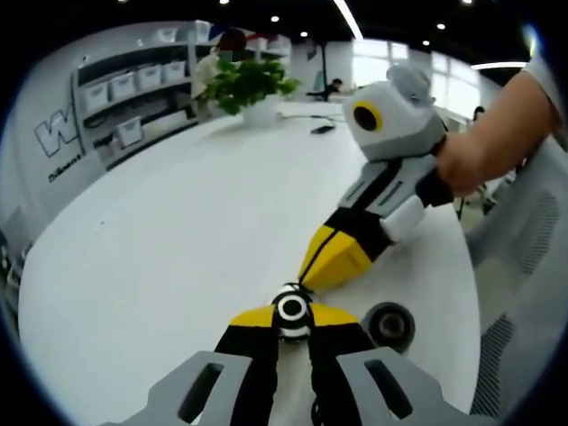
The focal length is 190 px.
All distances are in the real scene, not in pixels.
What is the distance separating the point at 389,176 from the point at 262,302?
15.0cm

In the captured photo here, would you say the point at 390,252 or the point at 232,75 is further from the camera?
the point at 232,75

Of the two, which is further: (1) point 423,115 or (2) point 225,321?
(2) point 225,321

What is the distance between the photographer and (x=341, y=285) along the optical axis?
0.152m

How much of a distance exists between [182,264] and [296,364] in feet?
0.497

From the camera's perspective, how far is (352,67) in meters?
3.636

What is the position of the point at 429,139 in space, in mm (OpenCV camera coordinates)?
(105, -55, 102)

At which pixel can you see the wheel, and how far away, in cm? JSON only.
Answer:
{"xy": [293, 306], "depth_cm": 11.7}

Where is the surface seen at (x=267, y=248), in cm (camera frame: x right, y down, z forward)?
(-1.7, 3.6, 19.6)

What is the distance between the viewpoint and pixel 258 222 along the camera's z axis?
232 mm

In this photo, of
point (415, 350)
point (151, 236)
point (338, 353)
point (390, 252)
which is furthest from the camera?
point (151, 236)

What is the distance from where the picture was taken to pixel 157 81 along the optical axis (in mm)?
1366

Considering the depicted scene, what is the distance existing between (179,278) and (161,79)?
2.358 m

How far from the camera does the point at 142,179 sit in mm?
417

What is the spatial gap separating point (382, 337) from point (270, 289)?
9.9 centimetres

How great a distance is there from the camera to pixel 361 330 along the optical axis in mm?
72

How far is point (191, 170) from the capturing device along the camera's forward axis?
0.400 m

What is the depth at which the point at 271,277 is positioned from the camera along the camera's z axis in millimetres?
165
